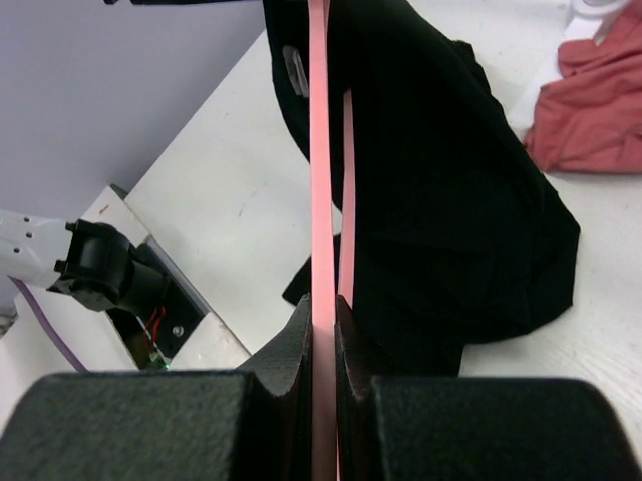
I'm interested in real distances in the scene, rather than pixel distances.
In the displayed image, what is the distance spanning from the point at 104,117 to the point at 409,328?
0.618 metres

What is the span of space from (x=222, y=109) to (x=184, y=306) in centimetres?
35.4

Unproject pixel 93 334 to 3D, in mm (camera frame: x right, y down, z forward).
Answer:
(-350, 131, 582)

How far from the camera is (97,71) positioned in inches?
24.37

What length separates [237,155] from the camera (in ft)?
1.994

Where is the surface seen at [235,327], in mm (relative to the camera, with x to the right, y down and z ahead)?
(-113, 98, 477)

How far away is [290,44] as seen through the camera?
20.6 centimetres

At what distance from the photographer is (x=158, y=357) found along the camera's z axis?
505 millimetres

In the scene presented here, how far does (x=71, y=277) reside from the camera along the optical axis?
1.333 feet

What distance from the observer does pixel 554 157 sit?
37.6 cm

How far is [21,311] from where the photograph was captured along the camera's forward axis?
688 millimetres

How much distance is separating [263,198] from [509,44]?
1.186 ft

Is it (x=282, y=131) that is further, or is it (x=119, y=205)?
(x=119, y=205)

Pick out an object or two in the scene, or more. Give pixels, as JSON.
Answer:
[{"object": "t-shirt", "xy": [431, 200]}]

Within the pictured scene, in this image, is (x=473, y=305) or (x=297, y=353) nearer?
(x=297, y=353)

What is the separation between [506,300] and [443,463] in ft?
1.048

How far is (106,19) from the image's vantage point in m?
0.594

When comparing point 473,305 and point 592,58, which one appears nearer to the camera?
point 473,305
